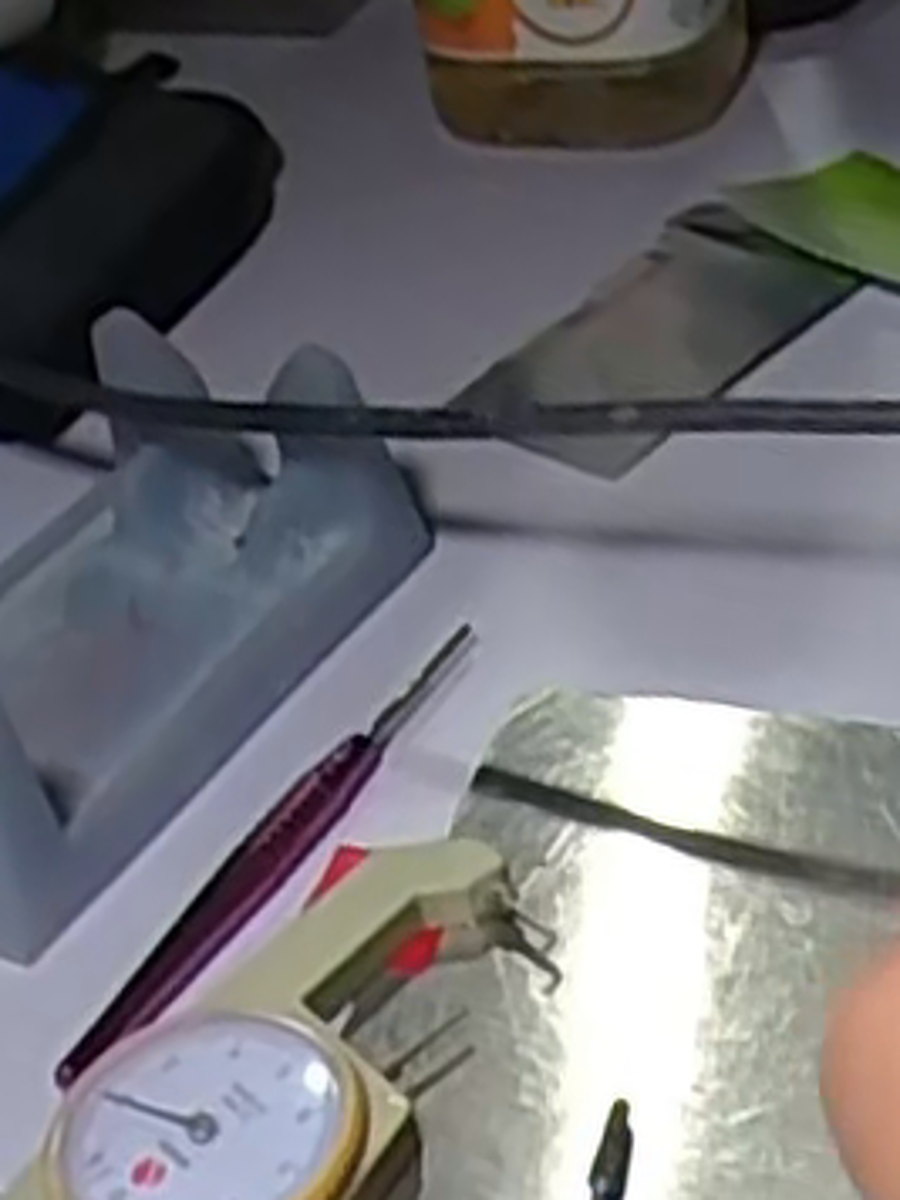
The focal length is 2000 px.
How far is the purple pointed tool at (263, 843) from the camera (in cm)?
28.9
